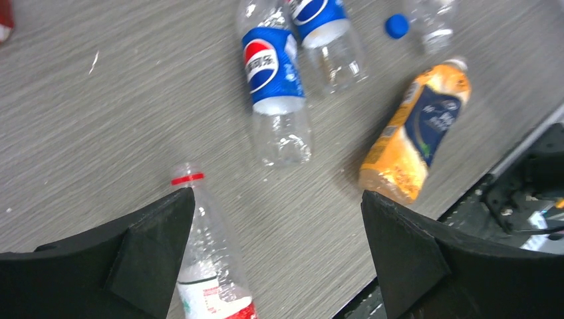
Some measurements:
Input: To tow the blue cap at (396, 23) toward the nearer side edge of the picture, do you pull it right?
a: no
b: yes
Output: b
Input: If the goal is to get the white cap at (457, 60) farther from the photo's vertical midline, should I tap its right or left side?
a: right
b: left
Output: b
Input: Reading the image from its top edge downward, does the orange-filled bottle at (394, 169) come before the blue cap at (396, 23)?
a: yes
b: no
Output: b
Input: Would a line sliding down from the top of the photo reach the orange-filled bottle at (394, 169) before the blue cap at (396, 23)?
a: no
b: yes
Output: a
